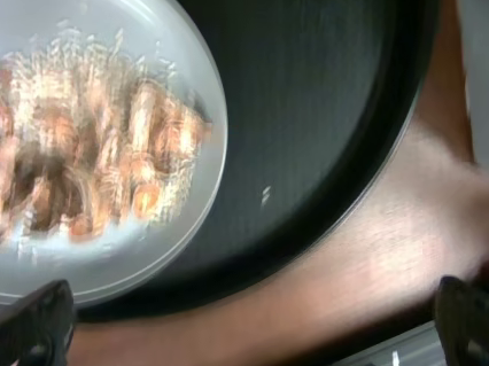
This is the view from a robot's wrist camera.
<question>For 'the gripper does not have the tan food scraps @ (62,156) on its ___ side' to be accurate in the camera view, which word goes in the blank, left or right?</question>
<answer>Right.</answer>
<question>Would the large round black tray @ (336,86) have to move rightward in the picture to reach its centre?</question>
<answer>No.</answer>
<question>Right or left: which direction should I push the large round black tray @ (336,86) to widen its gap from the photo's centre line?</question>
<answer>Right.</answer>
